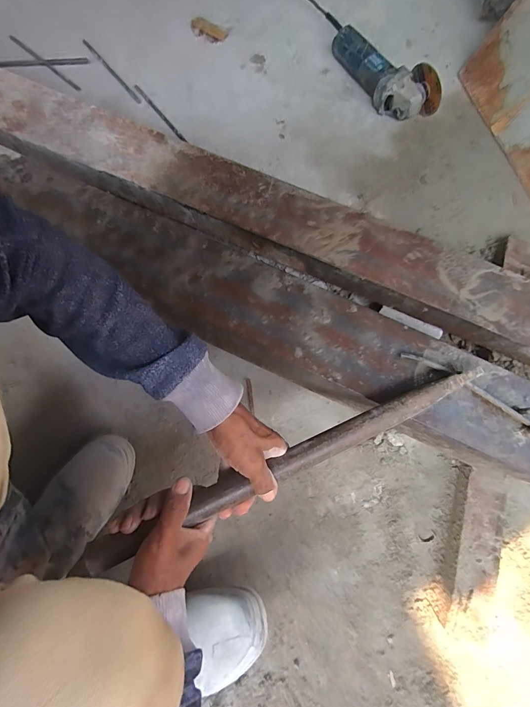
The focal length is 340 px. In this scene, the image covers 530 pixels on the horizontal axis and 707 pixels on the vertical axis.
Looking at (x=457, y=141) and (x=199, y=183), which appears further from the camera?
(x=457, y=141)

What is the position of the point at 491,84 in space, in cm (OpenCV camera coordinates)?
(48.0, -57.0, 71.1)

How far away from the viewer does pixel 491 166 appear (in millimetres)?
712

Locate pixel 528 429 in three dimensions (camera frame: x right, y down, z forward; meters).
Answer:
(0.339, 0.098, 0.432)

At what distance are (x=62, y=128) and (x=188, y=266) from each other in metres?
0.374

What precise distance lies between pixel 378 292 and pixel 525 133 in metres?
0.511

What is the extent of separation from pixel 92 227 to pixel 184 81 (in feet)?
1.646

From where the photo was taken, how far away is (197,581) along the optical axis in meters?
0.514

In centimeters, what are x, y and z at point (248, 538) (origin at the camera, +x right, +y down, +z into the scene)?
(-2.5, 28.6, 52.5)

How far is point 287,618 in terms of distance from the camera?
0.497 meters

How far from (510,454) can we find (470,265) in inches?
11.94

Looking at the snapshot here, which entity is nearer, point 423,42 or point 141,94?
point 141,94

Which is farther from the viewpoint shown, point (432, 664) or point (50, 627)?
point (432, 664)

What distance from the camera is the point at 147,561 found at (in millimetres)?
310

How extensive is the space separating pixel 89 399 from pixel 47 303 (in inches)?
13.72

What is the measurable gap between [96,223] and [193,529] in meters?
0.427

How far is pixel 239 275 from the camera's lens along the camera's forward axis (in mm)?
478

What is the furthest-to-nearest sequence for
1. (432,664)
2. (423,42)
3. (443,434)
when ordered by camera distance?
(423,42), (432,664), (443,434)

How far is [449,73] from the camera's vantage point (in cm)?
78.0

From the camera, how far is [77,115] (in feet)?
1.957

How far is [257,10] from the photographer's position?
2.613 feet

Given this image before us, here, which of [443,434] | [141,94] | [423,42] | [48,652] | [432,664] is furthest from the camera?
[423,42]

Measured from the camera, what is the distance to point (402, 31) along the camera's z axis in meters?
0.814
